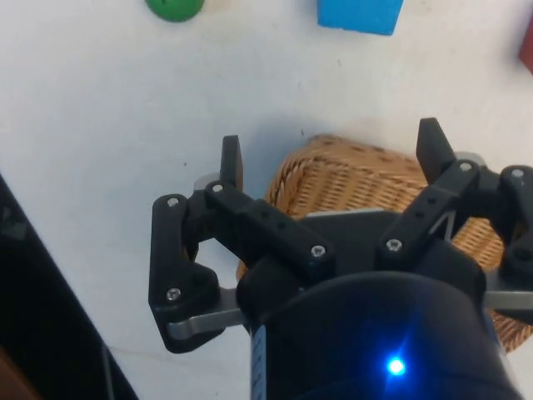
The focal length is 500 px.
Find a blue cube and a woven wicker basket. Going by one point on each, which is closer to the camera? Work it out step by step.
Blue cube: pixel (361, 16), depth ≈ 32.0 cm
Woven wicker basket: pixel (336, 185), depth ≈ 45.7 cm
Compare the depths: 32.0 < 45.7
Answer: blue cube
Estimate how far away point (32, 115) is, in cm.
44.8
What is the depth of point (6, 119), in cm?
45.3
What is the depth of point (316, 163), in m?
0.381
